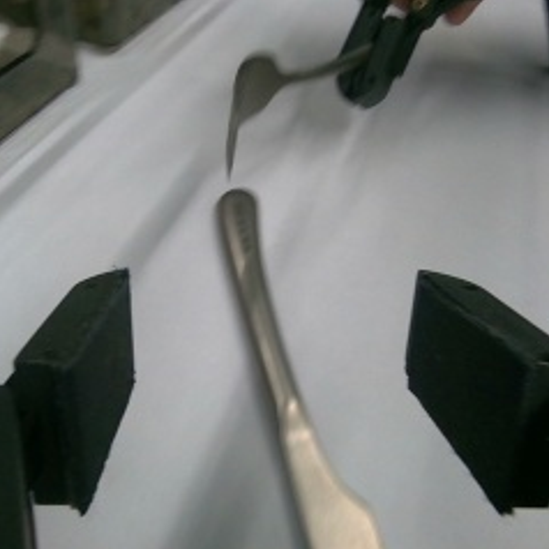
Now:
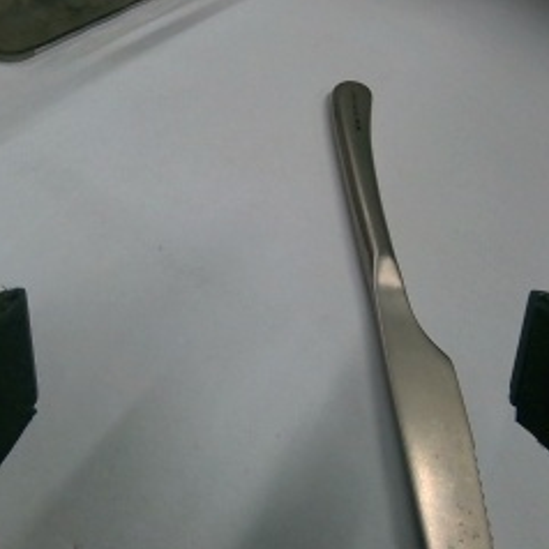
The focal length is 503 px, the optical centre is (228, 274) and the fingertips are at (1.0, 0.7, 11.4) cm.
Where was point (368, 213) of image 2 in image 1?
[269, 356]
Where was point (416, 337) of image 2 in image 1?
[327, 489]
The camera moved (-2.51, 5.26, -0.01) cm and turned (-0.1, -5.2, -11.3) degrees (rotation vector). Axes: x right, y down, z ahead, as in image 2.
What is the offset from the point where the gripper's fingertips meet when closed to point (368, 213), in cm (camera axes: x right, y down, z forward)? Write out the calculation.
Same point in image 1: (269, 356)
Lens distortion: small
With the camera's turn undone = (269, 356) rotated by (0.1, 5.2, 11.3) degrees = (298, 367)
Parallax in y = 367 - 213 = 154 px
Pixels from centre = 367 - 274 = 93 px
Depth = (focal length × move down - pixels from centre × move ahead) / parallax = (503 × 5.26 - 93 × (-0.01)) / 154 = (2645.78 - (-0.93)) / 154 = 2646.71 / 154 = 17.2 cm
Right of the camera = (x - centre x) × depth / focal length = (368 - 228) × 17.2 / 503 = 4.8 cm
Down from the camera = (y - centre y) × depth / focal length = (213 - 274) × 17.2 / 503 = -2.1 cm
Offset = (right, down, depth) - fingertips = (4.8, -2.1, 17.2) - (1.0, 0.7, 11.4) = (3.8, -2.8, 5.8) cm
Between the fingers? no
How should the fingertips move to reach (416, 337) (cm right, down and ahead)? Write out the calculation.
Same point in image 1: (327, 489)
Lens distortion: small
With the camera's turn undone = (327, 489) rotated by (0.1, 5.2, 11.3) degrees = (330, 512)
Parallax in y = 512 - 337 = 175 px
Pixels from centre = 512 - 274 = 238 px
Depth = (focal length × move down - pixels from centre × move ahead) / parallax = (503 × 5.26 - 238 × (-0.01)) / 175 = (2645.78 - (-2.38)) / 175 = 2648.16 / 175 = 15.1 cm
Right of the camera = (x - centre x) × depth / focal length = (416 - 228) × 15.1 / 503 = 5.6 cm
Down from the camera = (y - centre y) × depth / focal length = (337 - 274) × 15.1 / 503 = 1.9 cm
Offset = (right, down, depth) - fingertips = (5.6, 1.9, 15.1) - (1.0, 0.7, 11.4) = (4.6, 1.2, 3.7) cm
Between the fingers? no
